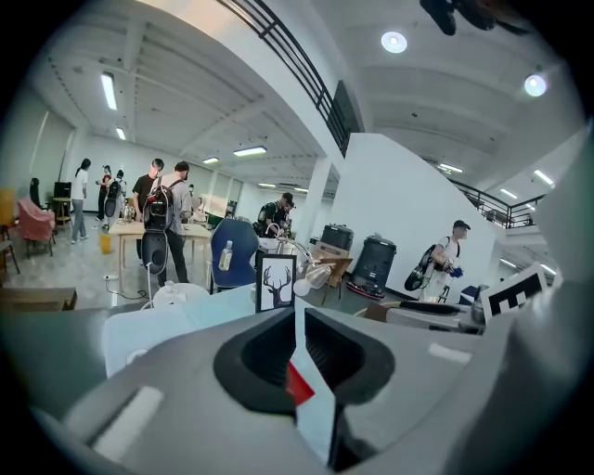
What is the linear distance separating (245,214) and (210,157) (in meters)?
2.37

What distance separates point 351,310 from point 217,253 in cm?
168.9

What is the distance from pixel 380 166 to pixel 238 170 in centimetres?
435.2

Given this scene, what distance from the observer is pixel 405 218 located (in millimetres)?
2394

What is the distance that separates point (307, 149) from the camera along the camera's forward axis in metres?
2.79

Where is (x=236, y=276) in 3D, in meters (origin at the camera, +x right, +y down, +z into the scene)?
(-0.481, 0.286, 1.021)

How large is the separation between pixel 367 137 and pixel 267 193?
361.9cm

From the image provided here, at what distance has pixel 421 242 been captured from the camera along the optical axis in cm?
224.4

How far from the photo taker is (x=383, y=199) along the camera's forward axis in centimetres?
258.2

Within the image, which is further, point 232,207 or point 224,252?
point 232,207

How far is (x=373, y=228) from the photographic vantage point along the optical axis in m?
2.67

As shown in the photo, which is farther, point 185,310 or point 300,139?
point 300,139

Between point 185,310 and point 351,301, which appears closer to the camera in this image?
point 185,310

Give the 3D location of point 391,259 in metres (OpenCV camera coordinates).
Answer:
(1.537, 0.331, 2.059)

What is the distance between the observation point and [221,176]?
445.1 cm

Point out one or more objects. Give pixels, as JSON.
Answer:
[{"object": "tray", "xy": [299, 385]}]

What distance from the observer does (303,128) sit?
173.4cm

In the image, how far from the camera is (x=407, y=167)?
2.32m
